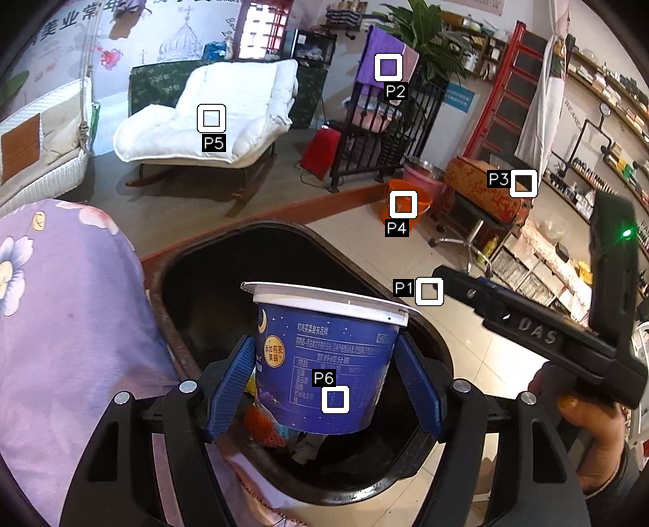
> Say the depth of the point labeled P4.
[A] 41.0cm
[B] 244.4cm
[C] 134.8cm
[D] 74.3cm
C
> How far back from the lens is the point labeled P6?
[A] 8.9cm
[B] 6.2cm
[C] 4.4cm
A
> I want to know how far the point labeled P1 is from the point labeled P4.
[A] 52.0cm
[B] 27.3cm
A
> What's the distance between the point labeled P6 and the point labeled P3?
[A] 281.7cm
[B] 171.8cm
B
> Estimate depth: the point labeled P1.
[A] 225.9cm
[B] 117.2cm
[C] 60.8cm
B
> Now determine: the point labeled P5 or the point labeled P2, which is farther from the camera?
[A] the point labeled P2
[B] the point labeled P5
B
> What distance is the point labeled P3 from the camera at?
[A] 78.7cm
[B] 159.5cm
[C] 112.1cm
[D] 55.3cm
C
